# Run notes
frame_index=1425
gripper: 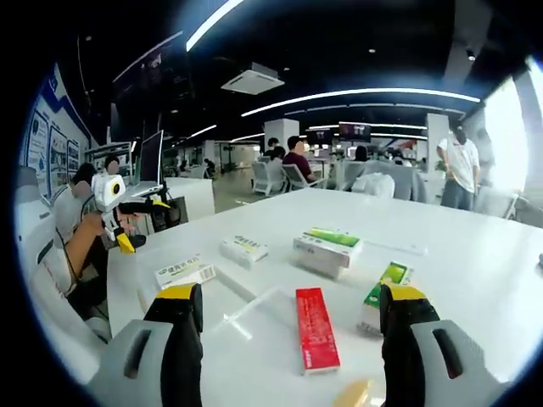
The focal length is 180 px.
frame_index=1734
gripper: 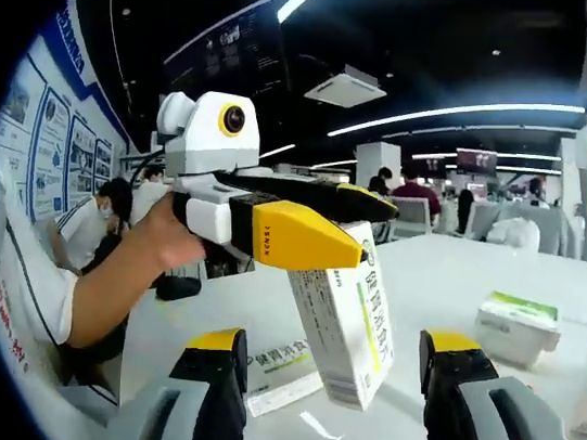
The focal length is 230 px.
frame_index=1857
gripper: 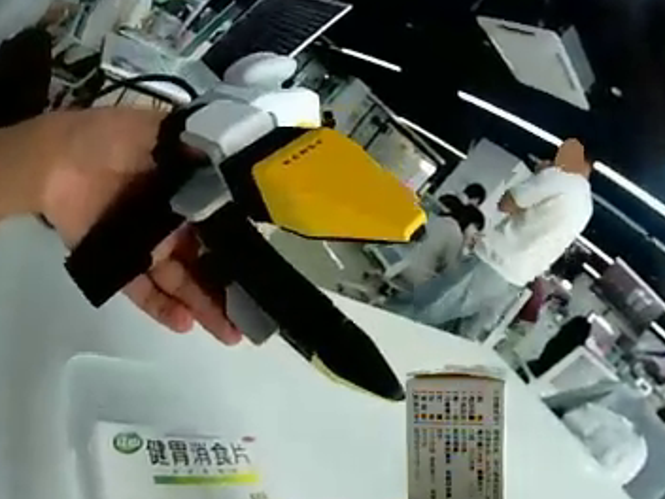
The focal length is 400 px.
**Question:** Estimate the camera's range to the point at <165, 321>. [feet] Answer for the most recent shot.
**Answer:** 0.6 ft

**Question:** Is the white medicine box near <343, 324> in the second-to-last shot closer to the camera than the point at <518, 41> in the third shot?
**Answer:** yep

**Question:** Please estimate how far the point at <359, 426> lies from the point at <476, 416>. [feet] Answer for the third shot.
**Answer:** 1.1 ft

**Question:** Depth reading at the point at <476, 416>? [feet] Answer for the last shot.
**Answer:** 0.3 ft

